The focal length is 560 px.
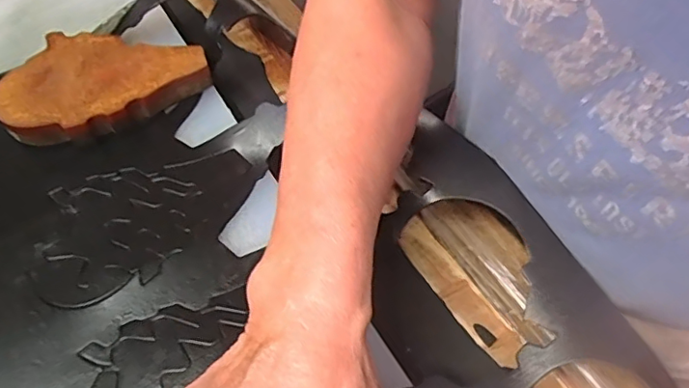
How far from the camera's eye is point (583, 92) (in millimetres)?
243

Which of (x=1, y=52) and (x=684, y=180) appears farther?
(x=1, y=52)

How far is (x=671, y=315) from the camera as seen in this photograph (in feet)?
1.012

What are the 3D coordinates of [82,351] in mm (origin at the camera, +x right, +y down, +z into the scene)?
(-156, 94, 327)

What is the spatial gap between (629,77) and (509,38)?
0.061 m

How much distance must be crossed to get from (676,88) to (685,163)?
0.033 meters

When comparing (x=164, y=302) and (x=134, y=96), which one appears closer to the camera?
(x=164, y=302)

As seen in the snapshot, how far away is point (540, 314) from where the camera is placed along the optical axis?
0.311 m

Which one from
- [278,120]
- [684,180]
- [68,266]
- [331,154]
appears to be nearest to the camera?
[684,180]

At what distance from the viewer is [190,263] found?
1.164ft

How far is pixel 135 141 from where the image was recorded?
0.422 metres

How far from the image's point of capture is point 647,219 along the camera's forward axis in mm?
262

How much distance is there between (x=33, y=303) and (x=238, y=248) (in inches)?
5.21

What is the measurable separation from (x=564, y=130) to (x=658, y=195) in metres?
0.050

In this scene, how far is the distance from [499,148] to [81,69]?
32.3cm

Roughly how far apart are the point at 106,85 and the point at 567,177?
1.094ft

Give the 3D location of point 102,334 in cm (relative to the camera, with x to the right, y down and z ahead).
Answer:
(-14.6, 8.5, 33.3)

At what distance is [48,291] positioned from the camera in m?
0.350

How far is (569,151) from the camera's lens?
277mm

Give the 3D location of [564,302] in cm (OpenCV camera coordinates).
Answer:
(12.1, 6.0, 30.8)

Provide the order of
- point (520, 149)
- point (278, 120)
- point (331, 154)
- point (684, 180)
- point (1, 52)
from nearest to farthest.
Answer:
point (684, 180) → point (331, 154) → point (520, 149) → point (278, 120) → point (1, 52)

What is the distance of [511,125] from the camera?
0.308 m

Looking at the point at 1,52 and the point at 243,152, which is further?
the point at 1,52
